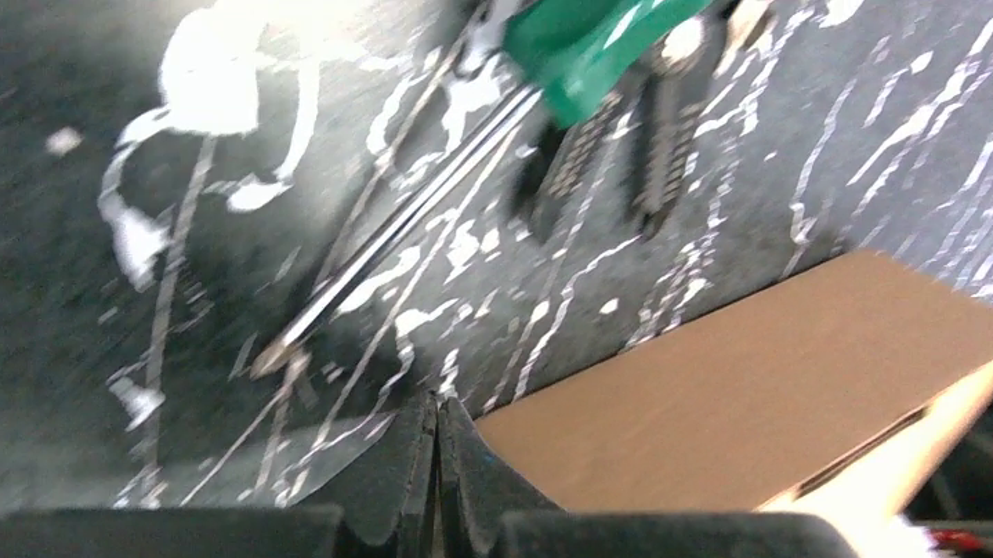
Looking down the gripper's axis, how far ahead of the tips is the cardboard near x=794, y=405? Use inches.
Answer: 0.4 inches
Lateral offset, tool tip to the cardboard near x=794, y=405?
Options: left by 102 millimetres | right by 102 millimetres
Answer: right by 102 millimetres
